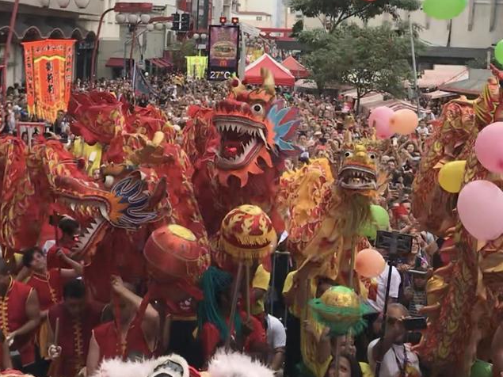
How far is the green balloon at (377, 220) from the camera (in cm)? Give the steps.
Endpoints: (373, 203), (373, 241)
True size ≈ 22.1 cm
Size in the image = 241 − 203 = 38 px
Focal length ≈ 820 px
Distance from the camera = focal length × true size ÷ size in the image = 820 × 22.1 ÷ 38 = 476.9 cm
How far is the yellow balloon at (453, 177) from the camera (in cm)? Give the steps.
Endpoints: (452, 160), (452, 194)
True size ≈ 20.0 cm
Size in the image = 194 − 160 = 34 px
Distance from the camera = focal length × true size ÷ size in the image = 820 × 20.0 ÷ 34 = 482.4 cm
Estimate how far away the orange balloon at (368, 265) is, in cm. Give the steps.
Endpoints: (370, 247), (370, 279)
True size ≈ 18.5 cm
Size in the image = 279 − 247 = 32 px
Distance from the camera = focal length × true size ÷ size in the image = 820 × 18.5 ÷ 32 = 474.1 cm
